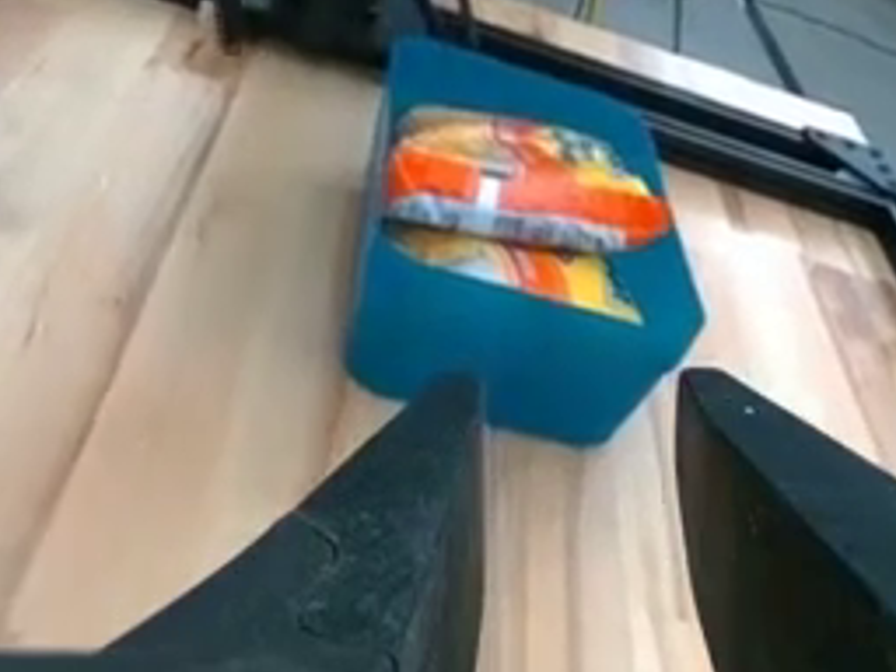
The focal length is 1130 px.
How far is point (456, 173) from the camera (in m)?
0.44
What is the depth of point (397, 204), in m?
0.43
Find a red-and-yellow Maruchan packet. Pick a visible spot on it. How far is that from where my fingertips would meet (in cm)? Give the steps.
Where the fingertips would meet: at (595, 410), depth ≈ 10.9 cm
Red-and-yellow Maruchan packet: at (512, 180), depth ≈ 44.9 cm
Forward = object depth - fingertip depth = 44.9 - 10.9 = 34.0 cm
Right of the fingertips ≈ 0.0 cm
Down from the fingertips ≈ -3.3 cm
Straight-line distance = √(forward² + right² + down²) = √(34.0² + 0.0² + (-3.3)²) = 34.2 cm
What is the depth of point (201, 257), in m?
0.45
